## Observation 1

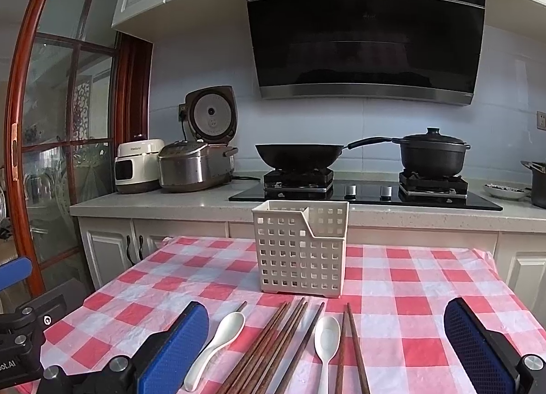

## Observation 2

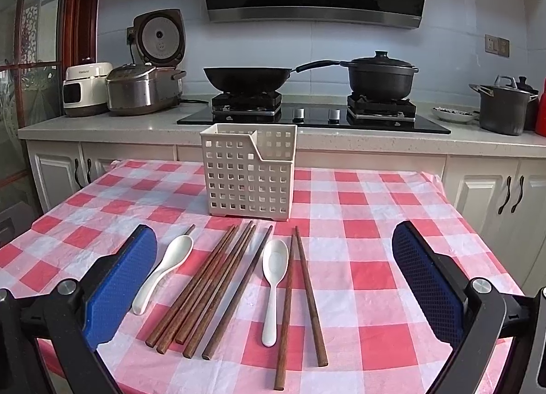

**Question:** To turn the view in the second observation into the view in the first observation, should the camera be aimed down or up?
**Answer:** up

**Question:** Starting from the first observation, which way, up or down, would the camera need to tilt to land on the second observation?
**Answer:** down

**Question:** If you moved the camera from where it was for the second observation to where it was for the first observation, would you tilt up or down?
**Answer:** up

